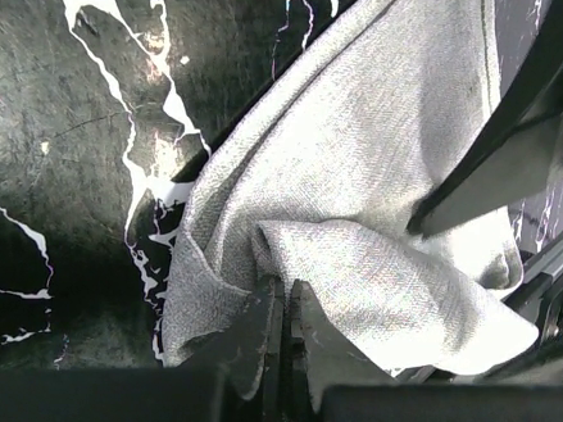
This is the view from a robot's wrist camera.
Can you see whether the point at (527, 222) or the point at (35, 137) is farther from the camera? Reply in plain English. Depth comparison of the point at (527, 222) and the point at (35, 137): the farther is the point at (527, 222).
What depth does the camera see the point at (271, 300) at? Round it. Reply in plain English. Relative to the camera, the point at (271, 300) sits at a depth of 12 cm.
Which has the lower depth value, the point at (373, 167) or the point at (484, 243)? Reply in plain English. Out of the point at (373, 167) and the point at (484, 243), closest to the camera is the point at (373, 167).
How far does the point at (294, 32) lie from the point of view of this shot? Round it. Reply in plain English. The point at (294, 32) is at a depth of 15 cm.
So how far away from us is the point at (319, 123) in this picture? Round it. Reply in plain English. The estimated depth of the point at (319, 123) from the camera is 16 cm.
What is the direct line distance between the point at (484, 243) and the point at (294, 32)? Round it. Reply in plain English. The segment joining the point at (484, 243) and the point at (294, 32) has a length of 19 cm.
